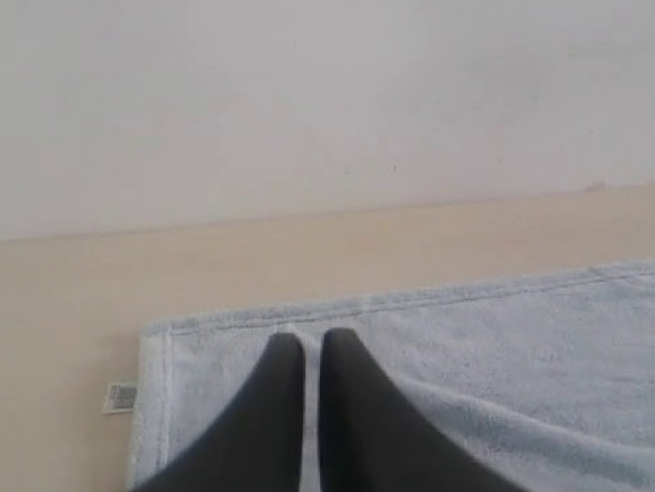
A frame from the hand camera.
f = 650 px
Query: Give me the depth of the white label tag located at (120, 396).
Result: Estimated at 449 millimeters.
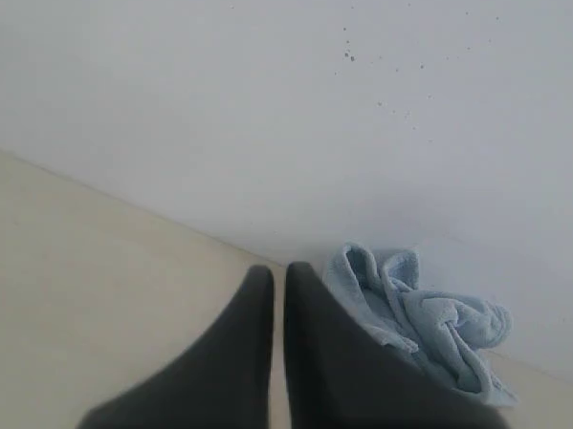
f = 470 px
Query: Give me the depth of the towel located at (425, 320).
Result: Estimated at 575 millimeters.
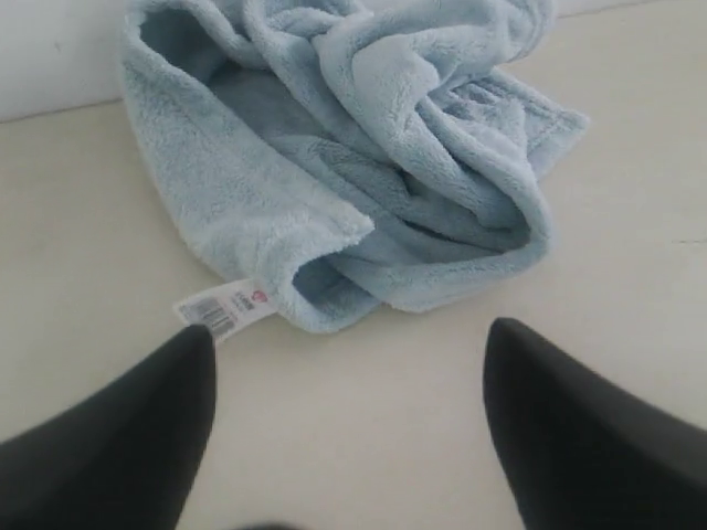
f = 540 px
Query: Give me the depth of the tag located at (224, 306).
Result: Estimated at 273 millimeters.
